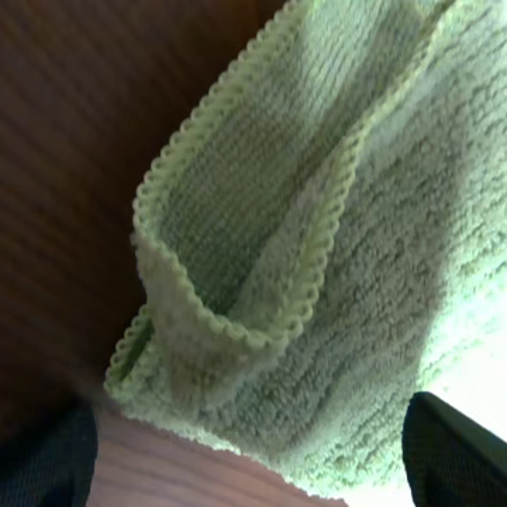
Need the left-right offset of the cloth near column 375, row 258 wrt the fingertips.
right: 27 millimeters
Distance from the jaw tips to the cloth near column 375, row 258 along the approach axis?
10 millimeters
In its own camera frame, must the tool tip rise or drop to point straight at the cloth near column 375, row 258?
up
